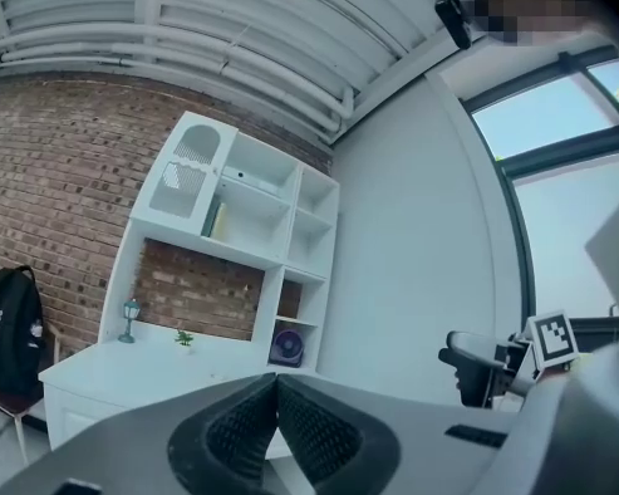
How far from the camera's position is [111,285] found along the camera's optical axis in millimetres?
483

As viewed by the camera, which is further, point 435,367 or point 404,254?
point 404,254

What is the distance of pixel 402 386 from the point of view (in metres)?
0.69

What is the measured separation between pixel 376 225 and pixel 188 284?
1.18 m

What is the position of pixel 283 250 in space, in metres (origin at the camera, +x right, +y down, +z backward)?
(-0.133, 0.015, -0.963)

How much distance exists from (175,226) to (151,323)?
1.909ft

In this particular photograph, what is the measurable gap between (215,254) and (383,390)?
110.8cm

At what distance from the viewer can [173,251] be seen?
36.18 inches

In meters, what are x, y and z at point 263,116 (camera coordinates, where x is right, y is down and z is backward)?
(-0.381, -1.222, -1.581)

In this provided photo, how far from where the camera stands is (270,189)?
100.1 centimetres

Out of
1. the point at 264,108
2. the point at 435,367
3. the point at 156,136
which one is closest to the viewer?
the point at 435,367

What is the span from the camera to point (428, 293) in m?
0.80

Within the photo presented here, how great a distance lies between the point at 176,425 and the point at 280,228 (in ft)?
3.50

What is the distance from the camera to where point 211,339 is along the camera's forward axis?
84.9 centimetres

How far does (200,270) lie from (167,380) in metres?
0.69

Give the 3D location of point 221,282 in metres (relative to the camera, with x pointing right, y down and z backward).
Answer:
(-0.523, 0.200, -1.039)

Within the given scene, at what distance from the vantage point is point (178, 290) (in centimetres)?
88.5

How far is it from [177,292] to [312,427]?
3.644 ft

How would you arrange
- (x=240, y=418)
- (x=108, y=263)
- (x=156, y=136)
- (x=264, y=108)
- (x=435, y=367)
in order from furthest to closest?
(x=264, y=108), (x=156, y=136), (x=108, y=263), (x=435, y=367), (x=240, y=418)

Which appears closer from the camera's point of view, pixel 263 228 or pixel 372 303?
pixel 372 303

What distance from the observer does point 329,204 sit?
4.335 ft

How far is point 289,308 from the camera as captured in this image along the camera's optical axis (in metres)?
1.21

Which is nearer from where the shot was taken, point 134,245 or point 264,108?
point 134,245
